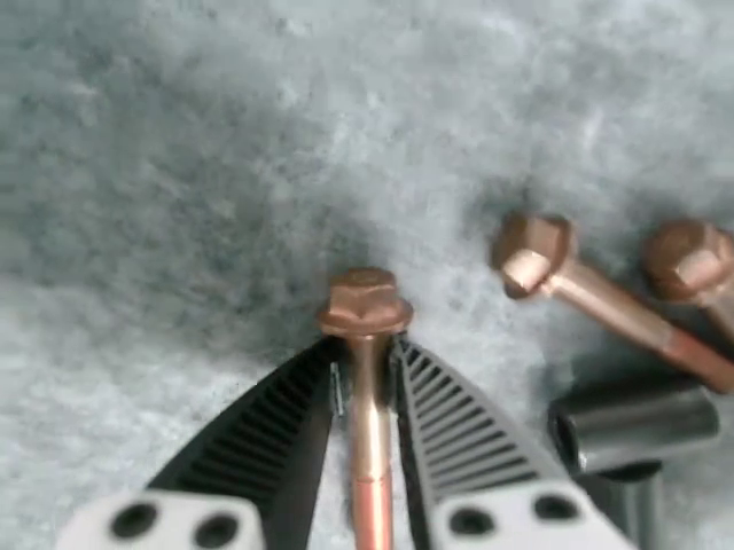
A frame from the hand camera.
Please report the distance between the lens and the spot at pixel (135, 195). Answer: 10.4 cm
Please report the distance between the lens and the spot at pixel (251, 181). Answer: 10.5 cm
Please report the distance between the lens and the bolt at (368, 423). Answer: 11.2 cm
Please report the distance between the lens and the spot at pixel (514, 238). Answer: 10.6 cm
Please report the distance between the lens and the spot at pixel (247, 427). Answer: 9.7 cm
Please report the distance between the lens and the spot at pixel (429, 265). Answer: 11.4 cm
